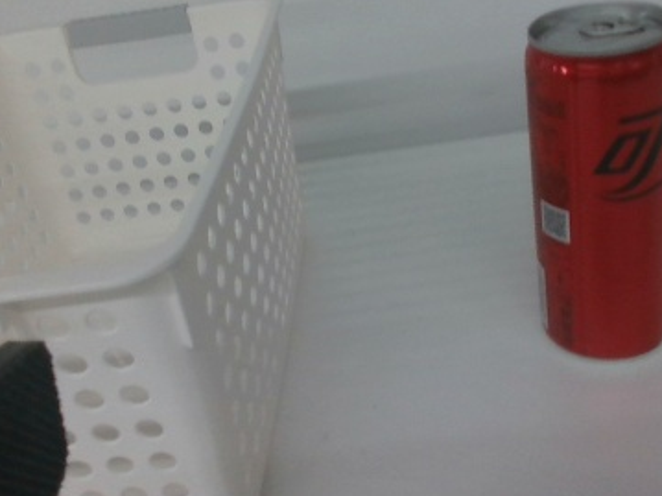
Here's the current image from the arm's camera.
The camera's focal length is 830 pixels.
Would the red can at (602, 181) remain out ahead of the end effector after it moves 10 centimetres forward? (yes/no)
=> Yes.
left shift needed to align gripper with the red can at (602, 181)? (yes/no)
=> No.
